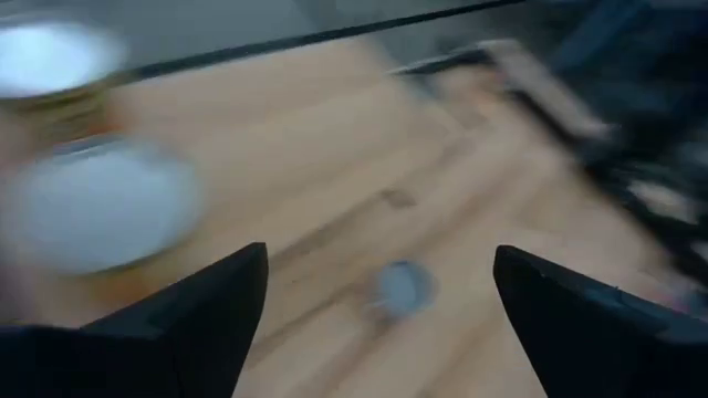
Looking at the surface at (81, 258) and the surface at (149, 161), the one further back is the surface at (149, 161).
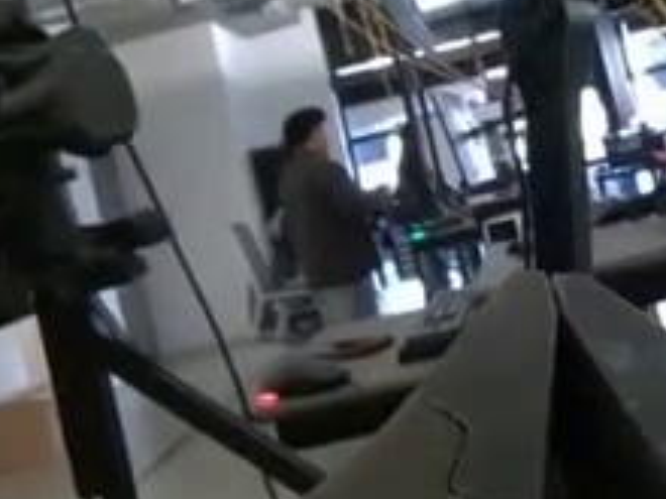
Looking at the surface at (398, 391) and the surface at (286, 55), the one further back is the surface at (286, 55).
